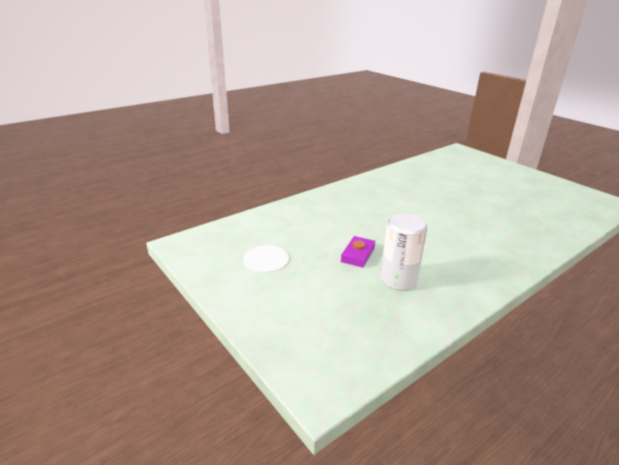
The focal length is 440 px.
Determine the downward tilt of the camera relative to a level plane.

31°

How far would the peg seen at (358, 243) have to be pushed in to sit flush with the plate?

7 mm

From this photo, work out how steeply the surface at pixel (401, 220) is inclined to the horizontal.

0°

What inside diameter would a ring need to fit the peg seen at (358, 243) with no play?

23 mm

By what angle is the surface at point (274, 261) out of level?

0°

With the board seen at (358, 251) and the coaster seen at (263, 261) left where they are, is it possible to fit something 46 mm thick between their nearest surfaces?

yes

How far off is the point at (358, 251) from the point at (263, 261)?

181 mm

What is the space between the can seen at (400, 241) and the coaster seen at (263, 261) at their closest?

177 mm

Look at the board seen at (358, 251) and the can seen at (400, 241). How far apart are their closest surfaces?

38 mm

